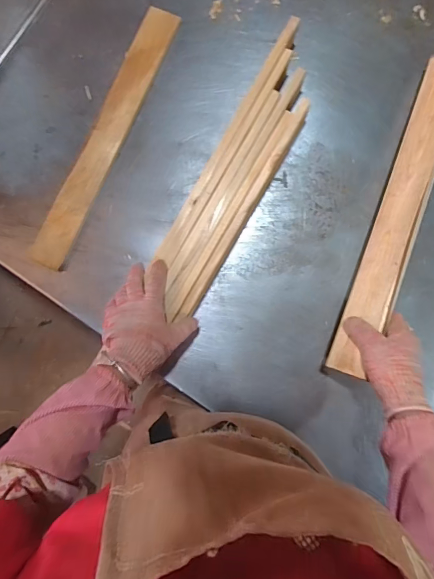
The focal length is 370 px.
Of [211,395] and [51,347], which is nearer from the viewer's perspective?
[211,395]

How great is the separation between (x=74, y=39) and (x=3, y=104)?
0.530 feet

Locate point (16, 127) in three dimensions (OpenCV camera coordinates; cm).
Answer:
(-34.0, -27.5, 60.1)

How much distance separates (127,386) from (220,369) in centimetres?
19.1

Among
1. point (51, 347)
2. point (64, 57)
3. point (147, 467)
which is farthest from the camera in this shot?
point (51, 347)

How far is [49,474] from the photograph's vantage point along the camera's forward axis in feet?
1.274

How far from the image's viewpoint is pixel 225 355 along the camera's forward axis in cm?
61.6

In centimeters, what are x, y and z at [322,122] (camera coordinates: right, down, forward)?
(17.8, -28.4, 61.7)

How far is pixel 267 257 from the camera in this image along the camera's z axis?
0.617 m

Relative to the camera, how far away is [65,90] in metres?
0.594

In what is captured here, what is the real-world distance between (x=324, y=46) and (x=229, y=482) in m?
0.677

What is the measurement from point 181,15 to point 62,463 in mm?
688

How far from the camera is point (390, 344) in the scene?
0.485 meters

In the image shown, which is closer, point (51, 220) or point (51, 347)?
point (51, 220)

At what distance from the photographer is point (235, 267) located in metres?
0.616

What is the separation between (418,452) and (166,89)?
62.9 cm

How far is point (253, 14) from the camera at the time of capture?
0.614 m

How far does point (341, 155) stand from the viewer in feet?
2.018

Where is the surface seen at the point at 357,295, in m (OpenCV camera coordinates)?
(0.206, 0.008, 0.556)

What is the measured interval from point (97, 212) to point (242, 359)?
33.9 centimetres

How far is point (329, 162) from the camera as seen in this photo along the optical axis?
0.616 m

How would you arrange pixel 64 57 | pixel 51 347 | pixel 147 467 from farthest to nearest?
pixel 51 347 → pixel 64 57 → pixel 147 467
